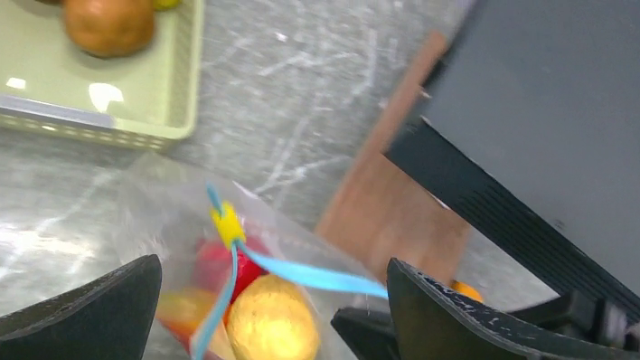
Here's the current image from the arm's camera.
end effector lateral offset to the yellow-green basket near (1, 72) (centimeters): left: 25.7
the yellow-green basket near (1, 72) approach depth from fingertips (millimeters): 241
